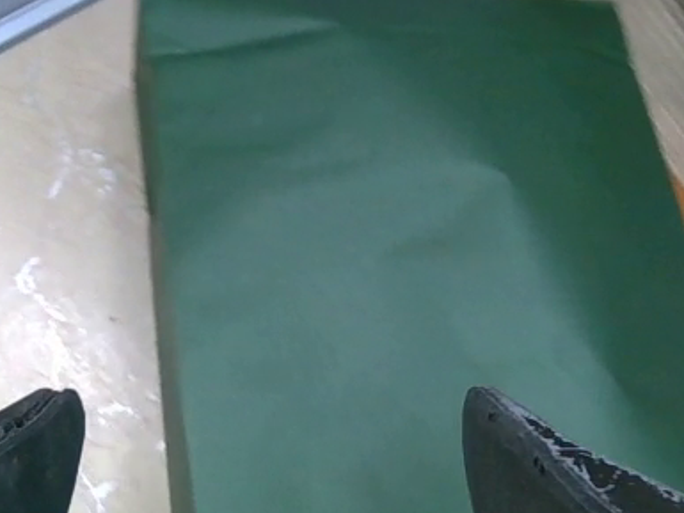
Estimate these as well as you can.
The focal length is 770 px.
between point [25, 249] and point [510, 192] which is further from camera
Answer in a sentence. Point [25, 249] is further away.
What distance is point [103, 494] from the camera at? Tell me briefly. Looks like 353 millimeters.
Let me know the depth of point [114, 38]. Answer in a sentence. Its depth is about 412 millimeters.
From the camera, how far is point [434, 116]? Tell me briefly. Roughly 323 millimeters from the viewpoint.
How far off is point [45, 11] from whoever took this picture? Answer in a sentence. It's 408 millimeters away.
